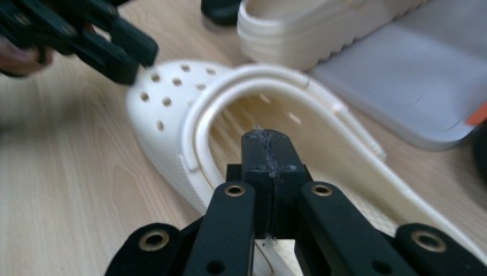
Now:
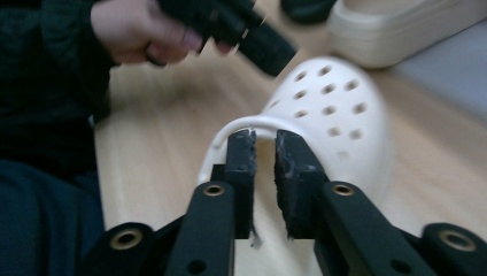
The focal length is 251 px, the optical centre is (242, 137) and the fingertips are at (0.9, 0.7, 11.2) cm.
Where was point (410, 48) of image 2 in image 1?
[320, 53]
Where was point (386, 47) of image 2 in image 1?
[293, 52]
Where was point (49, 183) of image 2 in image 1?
out of view
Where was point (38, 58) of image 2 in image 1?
out of view
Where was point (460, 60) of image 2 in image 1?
[369, 63]
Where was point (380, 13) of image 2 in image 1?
[281, 15]
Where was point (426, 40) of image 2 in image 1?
[337, 43]
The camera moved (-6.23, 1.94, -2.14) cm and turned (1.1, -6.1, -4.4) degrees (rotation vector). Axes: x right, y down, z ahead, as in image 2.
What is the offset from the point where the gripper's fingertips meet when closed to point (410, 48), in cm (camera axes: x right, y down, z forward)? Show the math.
Same point in image 1: (320, 53)
Lens distortion: small
Without the rotation = (320, 53) rotated by (-1.1, 6.1, 4.4) degrees = (356, 62)
Parallax in x = 356 - 410 = -54 px
Pixels from centre = 356 - 242 = 114 px
Depth = (focal length * move right - pixels from centre * move ahead) / parallax = (251 * (-6.23) - 114 * (-2.14)) / (-54) = (-1563.73 - (-243.96)) / (-54) = -1319.77 / (-54) = 24.4 cm
Right of the camera ~ 16.5 cm
Down from the camera ~ -8.7 cm
From the fingertips = (right, down, depth) - fingertips = (16.5, -8.7, 24.4) - (0.9, 0.7, 11.2) = (15.6, -9.4, 13.2) cm
Between the fingers? no
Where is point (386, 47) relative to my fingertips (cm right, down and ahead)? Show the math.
Same point in image 1: (293, 52)
Lens distortion: small
Without the rotation = (293, 52) rotated by (-1.1, 6.1, 4.4) degrees = (328, 60)
Parallax in x = 328 - 386 = -58 px
Pixels from centre = 328 - 242 = 86 px
Depth = (focal length * move right - pixels from centre * move ahead) / parallax = (251 * (-6.23) - 86 * (-2.14)) / (-58) = (-1563.73 - (-184.04)) / (-58) = -1379.69 / (-58) = 23.8 cm
Right of the camera ~ 13.8 cm
Down from the camera ~ -8.6 cm
From the fingertips = (right, down, depth) - fingertips = (13.8, -8.6, 23.8) - (0.9, 0.7, 11.2) = (12.9, -9.3, 12.6) cm
Between the fingers? no
